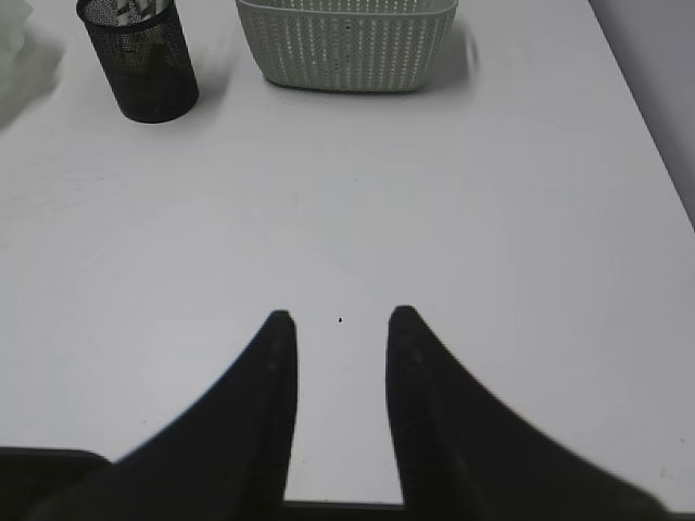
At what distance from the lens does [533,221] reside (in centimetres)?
42.3

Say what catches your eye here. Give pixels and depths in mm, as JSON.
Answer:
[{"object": "pen holder", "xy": [139, 60], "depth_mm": 448}]

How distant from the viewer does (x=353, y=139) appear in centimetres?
48.1

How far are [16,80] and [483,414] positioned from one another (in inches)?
23.52

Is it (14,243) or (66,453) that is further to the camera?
(14,243)

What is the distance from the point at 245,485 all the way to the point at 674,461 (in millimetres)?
341

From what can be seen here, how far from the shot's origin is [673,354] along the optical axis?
35.6 cm

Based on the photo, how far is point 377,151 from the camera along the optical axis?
0.47 meters

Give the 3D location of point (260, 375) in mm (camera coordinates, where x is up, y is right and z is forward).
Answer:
(-22, -15, 89)

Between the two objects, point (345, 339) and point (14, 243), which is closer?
point (345, 339)

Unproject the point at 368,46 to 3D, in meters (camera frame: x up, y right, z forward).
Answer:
(0.170, 0.016, 0.467)

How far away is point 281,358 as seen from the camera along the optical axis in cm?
9.5

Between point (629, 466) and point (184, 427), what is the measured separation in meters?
0.32

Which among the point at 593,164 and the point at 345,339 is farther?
the point at 593,164

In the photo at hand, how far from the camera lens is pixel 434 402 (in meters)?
0.08

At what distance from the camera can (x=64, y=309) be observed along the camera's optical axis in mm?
375

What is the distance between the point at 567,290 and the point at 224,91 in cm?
35.9

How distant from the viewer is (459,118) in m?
0.50
